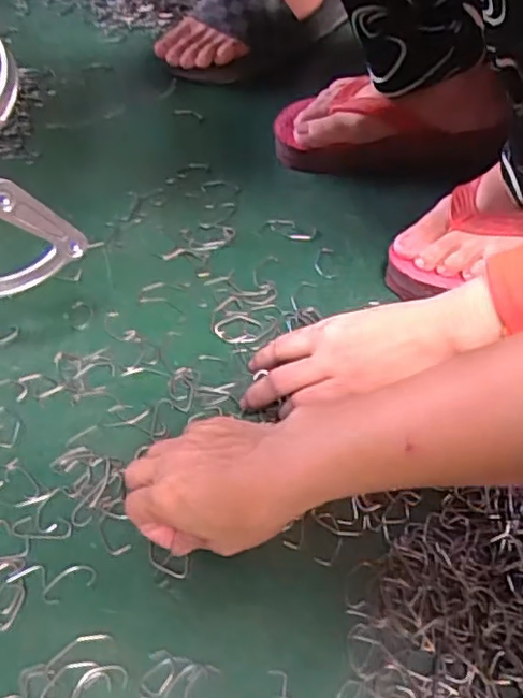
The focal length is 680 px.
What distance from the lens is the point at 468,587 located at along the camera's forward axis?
15.22 inches

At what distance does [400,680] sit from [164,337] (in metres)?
0.292

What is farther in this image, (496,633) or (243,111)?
(243,111)

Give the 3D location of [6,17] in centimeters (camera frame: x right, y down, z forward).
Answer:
(-30.2, -39.2, 83.3)

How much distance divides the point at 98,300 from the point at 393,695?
0.364 metres

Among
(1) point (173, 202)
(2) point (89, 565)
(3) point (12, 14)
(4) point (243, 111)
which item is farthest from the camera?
(3) point (12, 14)

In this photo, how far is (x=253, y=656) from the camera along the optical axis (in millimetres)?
371

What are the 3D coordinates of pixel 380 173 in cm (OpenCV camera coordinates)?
(11.7, -17.1, 67.5)

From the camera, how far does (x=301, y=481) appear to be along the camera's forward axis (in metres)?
0.326

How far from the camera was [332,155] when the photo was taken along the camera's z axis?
66.2cm

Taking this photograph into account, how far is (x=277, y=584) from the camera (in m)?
0.399

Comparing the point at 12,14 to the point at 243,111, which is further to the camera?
the point at 12,14

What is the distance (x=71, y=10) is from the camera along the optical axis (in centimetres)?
88.9

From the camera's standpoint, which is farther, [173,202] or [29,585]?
[173,202]

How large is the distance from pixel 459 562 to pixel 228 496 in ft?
0.509

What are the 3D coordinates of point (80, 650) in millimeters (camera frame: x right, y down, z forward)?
(-101, 168, 371)

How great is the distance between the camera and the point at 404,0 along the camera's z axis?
1.827 feet

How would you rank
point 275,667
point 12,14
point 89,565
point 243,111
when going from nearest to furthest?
point 275,667
point 89,565
point 243,111
point 12,14

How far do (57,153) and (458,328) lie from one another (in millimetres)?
454

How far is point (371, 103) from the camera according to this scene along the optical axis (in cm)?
63.3

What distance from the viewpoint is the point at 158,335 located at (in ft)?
1.730

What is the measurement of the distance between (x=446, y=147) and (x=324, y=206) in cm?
13.5

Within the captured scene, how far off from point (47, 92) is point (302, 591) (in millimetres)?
596
